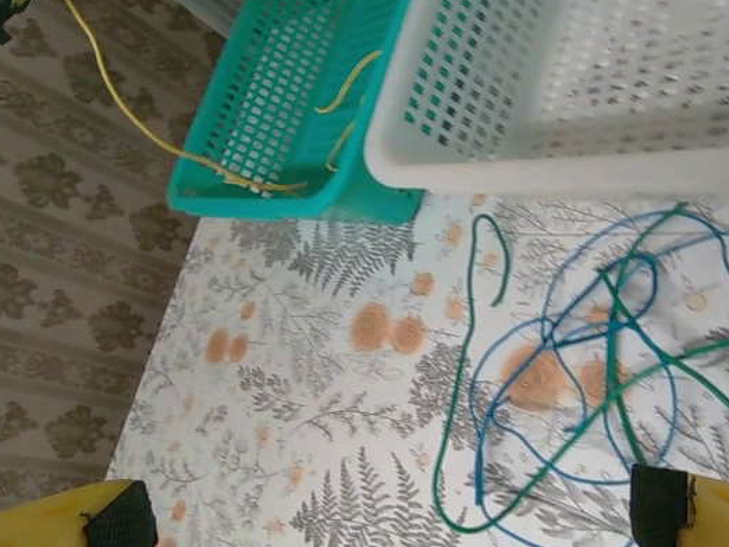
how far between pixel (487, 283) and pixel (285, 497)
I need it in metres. 0.233 metres.
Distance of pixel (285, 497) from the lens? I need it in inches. 16.8 inches.
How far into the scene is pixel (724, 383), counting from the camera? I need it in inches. 9.8 inches.
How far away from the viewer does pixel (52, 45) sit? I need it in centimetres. 66.0 centimetres.
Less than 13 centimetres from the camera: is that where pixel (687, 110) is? No.
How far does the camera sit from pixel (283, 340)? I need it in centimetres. 49.8 centimetres.
